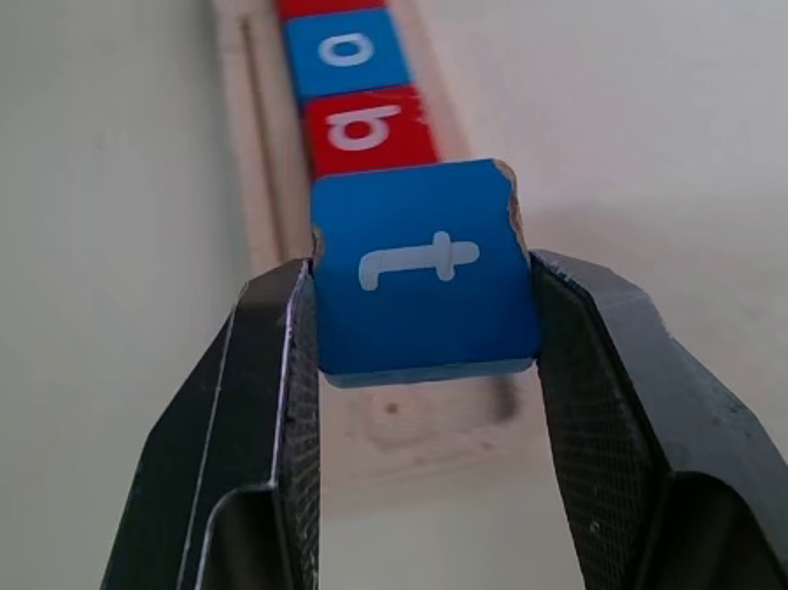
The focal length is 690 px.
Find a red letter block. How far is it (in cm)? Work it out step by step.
Pixel: (359, 132)
Edge pixels: (307, 138), (425, 123)
Size in the image = √((425 - 307)² + (138 - 123)²) = 119 px
Physical size ≈ 3.1 cm
Depth = focal length · physical size / size in the image = 690 · 3.1 / 119 = 18.0 cm
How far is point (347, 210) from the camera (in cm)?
10.5
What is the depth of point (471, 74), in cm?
20.3
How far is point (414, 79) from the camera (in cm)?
19.2
